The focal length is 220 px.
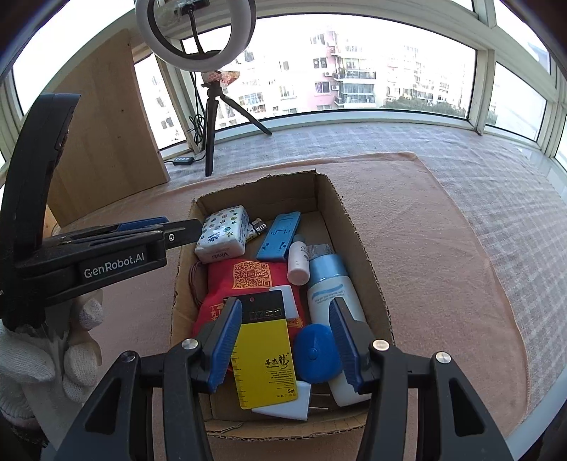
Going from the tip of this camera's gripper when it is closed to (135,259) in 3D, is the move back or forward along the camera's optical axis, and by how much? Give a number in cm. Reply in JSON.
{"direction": "back", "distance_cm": 4.3}

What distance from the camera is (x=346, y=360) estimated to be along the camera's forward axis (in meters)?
0.079

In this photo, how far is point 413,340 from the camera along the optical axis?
179 millimetres

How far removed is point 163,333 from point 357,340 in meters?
0.237

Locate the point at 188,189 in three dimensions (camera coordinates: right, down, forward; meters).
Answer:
(-0.190, -0.113, 0.391)

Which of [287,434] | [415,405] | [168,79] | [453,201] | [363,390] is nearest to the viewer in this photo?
[363,390]

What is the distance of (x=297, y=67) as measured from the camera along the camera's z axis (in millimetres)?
411

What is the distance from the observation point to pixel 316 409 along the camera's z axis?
14.7 centimetres

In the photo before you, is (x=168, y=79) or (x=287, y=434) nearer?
(x=287, y=434)

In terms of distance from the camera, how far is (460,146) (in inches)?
15.33

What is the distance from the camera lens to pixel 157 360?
6.5 centimetres

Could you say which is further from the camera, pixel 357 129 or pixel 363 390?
pixel 357 129

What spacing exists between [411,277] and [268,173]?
0.941 feet

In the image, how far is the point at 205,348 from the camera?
0.236 feet

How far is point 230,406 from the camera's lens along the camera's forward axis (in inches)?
6.45

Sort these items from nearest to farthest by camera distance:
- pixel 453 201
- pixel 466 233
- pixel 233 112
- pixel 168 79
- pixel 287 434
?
1. pixel 287 434
2. pixel 466 233
3. pixel 453 201
4. pixel 168 79
5. pixel 233 112

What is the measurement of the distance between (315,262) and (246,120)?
1.544ft

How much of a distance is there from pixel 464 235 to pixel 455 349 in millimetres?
166

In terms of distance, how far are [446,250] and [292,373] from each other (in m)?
0.242

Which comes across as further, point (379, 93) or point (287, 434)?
point (379, 93)

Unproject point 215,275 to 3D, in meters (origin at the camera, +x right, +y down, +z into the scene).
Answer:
(-0.073, 0.030, 0.220)

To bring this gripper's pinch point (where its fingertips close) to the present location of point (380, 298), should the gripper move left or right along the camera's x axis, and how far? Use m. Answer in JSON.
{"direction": "right", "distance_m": 0.072}

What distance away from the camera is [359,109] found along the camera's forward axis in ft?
1.609

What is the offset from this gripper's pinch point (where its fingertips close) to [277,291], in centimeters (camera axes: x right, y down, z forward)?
(-0.7, -0.1, 4.4)

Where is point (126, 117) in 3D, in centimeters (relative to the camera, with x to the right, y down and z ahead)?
(-34.0, -27.8, 31.5)

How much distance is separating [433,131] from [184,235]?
0.648 metres

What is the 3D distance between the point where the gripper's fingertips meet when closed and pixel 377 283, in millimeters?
77
